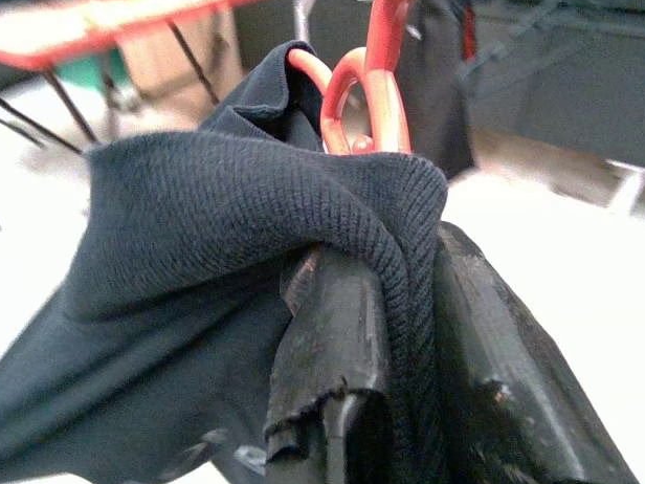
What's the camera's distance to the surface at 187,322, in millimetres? about 104 millimetres
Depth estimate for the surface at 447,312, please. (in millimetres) about 63 millimetres
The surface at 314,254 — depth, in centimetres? about 7.4 centimetres
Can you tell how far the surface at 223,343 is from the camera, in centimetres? about 10.7 centimetres
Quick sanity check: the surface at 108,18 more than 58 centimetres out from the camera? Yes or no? yes
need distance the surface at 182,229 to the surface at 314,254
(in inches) about 1.0 inches
